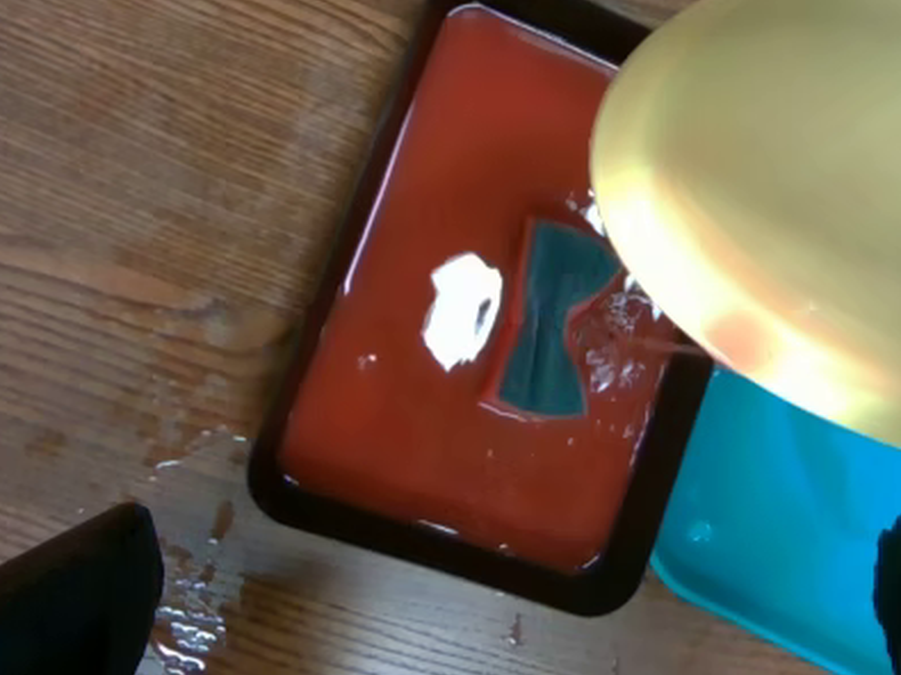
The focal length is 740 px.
Q: gap between jaw tips and the white blob?
A: ~0.27 meters
